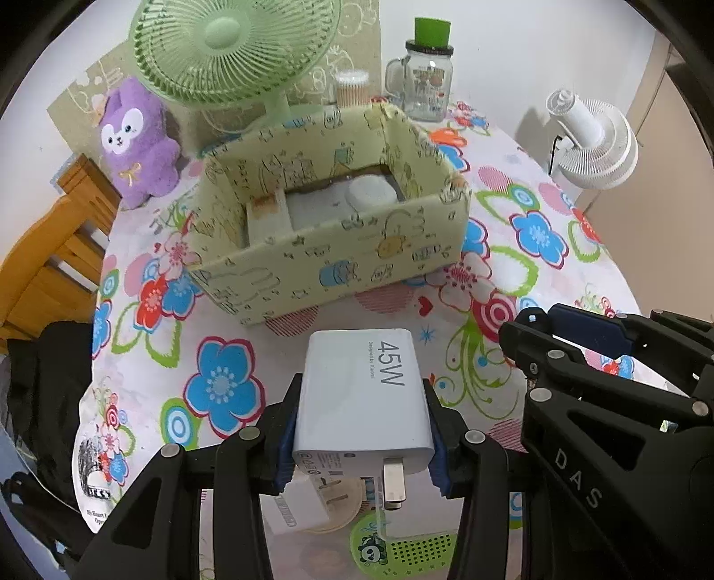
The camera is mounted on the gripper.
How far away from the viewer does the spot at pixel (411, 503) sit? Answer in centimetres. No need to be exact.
17cm
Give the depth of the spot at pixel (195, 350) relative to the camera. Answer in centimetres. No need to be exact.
23cm
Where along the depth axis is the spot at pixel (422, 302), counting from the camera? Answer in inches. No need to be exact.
9in
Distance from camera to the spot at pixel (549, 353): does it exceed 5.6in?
No
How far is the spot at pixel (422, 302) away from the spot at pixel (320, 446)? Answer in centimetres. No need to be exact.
18cm
